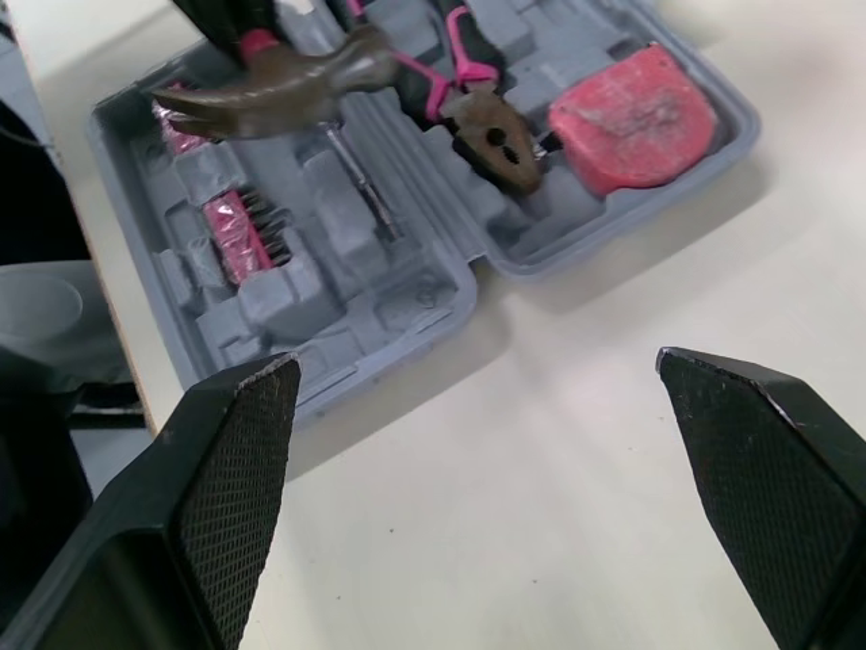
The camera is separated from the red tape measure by 0.208 metres.
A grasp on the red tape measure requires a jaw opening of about 0.058 metres.
